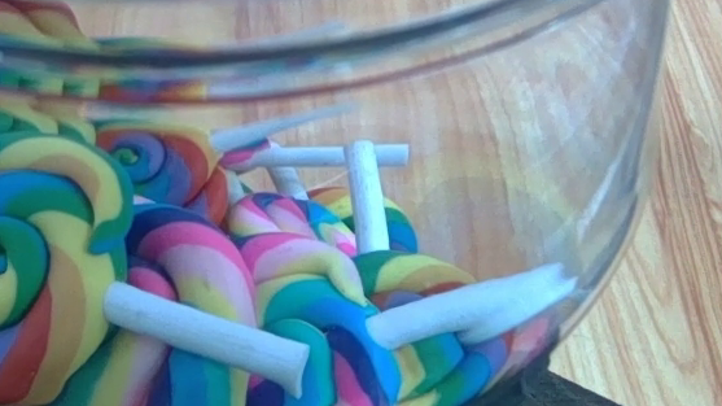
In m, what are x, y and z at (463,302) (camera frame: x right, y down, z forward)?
(0.009, 0.009, 0.082)

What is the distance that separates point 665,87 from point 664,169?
2.8cm

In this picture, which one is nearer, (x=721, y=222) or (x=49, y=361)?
(x=49, y=361)

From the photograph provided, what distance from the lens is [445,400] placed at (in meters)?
0.083

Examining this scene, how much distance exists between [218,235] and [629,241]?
0.447ft

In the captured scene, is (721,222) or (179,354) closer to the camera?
(179,354)

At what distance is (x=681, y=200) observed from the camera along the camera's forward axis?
20.3 cm

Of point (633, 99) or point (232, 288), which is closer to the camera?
point (232, 288)

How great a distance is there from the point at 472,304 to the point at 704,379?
4.27 inches

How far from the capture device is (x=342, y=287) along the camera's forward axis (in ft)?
0.248

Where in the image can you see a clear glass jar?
[184, 116]

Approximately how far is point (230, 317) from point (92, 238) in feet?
0.044

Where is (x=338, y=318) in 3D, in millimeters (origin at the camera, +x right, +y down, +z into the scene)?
(-2, 10, 74)

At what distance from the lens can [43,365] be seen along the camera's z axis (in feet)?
0.219

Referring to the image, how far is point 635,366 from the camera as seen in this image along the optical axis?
0.566ft

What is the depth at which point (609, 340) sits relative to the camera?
0.175 meters

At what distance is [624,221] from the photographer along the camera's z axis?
0.628 feet

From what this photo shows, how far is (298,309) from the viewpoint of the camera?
7.3 cm
